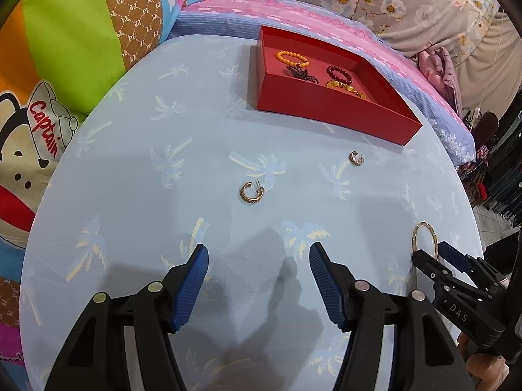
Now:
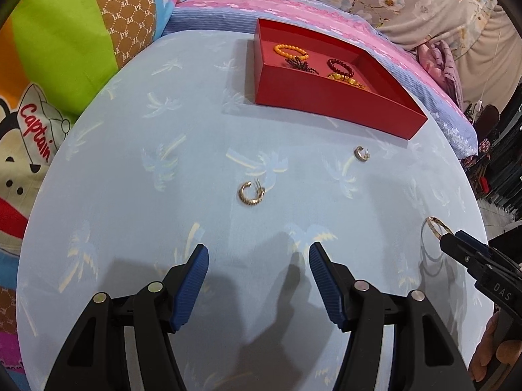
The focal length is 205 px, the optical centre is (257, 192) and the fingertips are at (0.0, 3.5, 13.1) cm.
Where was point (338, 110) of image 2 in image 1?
[336, 116]
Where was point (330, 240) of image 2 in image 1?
[323, 237]
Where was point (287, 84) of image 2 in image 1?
[288, 91]
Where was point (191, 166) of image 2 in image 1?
[196, 167]
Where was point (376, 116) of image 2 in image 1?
[372, 122]
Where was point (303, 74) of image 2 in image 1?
[303, 83]
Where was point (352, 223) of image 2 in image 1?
[345, 223]
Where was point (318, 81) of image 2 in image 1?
[317, 89]
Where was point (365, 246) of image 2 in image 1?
[357, 245]
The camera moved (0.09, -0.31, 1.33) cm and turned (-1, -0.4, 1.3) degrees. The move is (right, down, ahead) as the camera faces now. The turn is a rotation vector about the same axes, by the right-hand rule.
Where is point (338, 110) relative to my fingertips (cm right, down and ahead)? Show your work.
Same point in image 1: (336, 116)
Lens distortion: too large to triangulate
Estimated depth ≈ 20.8 cm
Right of the camera ≈ 9.3 cm
Down from the camera ≈ -9.5 cm
From the fingertips = (right, down, depth) - fingertips = (9.3, -9.5, 20.8) - (0.0, 3.5, 13.1) = (9.3, -13.0, 7.7) cm
Between the fingers? no
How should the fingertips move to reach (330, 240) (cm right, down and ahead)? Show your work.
Same point in image 1: (323, 237)
Lens distortion: small
Corrected for the turn = (323, 237) rotated by (1, 0.4, -1.3) degrees = (325, 232)
Shift in y = 232 - 240 = -8 px, too small to triangulate
Estimated depth ≈ 14.5 cm
Right of the camera ≈ 5.5 cm
Down from the camera ≈ 3.6 cm
From the fingertips = (right, down, depth) - fingertips = (5.5, 3.6, 14.5) - (0.0, 3.5, 13.1) = (5.5, 0.1, 1.4) cm
Between the fingers? no
